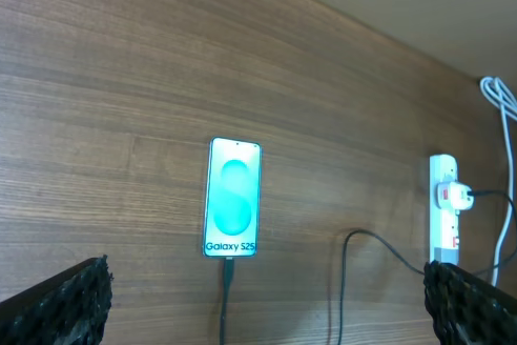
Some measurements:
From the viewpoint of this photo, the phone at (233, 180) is 433 mm away.
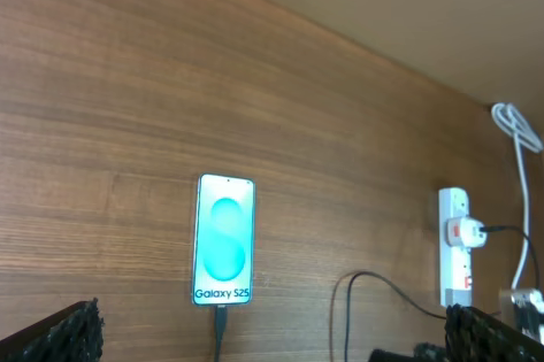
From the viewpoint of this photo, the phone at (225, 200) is 435 mm away.
